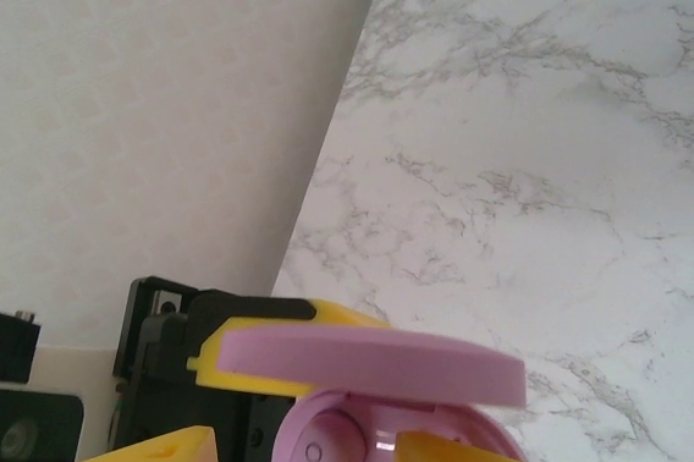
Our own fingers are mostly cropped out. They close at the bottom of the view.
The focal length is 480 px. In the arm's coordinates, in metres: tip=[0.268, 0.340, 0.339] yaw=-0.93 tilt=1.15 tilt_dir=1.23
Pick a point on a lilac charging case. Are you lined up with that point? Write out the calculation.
Lilac charging case: pixel (385, 381)
Where the gripper would land if lowered vertically: (367, 452)
Error right in the image ≈ 0.029 m
Error up in the image ≈ 0.009 m
Image right, in the arm's axes = (cos(yaw), sin(yaw)) = (cos(-0.93), sin(-0.93)) = (0.598, -0.802)
Image up, in the arm's axes = (-sin(yaw), cos(yaw)) = (0.802, 0.598)
Move = error right · image right + error up · image up = 0.029 · (0.598, -0.802) + 0.009 · (0.802, 0.598) = (0.025, -0.018) m
Goal = tip + move = (0.268, 0.340) + (0.025, -0.018) = (0.293, 0.322) m
Length of the move = √(0.025² + (-0.018)²) = 0.031 m
Lined up (within 0.02 m)? 0.031 ≥ 0.02, so no
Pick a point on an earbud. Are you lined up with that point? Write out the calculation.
Earbud: pixel (329, 455)
Where the gripper would land if lowered vertically: (367, 452)
Error right in the image ≈ -0.009 m
Error up in the image ≈ 0.000 m
Image right, in the arm's axes = (cos(yaw), sin(yaw)) = (cos(-0.93), sin(-0.93)) = (0.598, -0.802)
Image up, in the arm's axes = (-sin(yaw), cos(yaw)) = (0.802, 0.598)
Move = error right · image right + error up · image up = -0.009 · (0.598, -0.802) + 0.000 · (0.802, 0.598) = (-0.005, 0.007) m
Goal = tip + move = (0.268, 0.340) + (-0.005, 0.007) = (0.263, 0.347) m
Length of the move = √((-0.005)² + 0.007²) = 0.009 m
Lined up (within 0.02 m)? 0.009 < 0.02, so yes
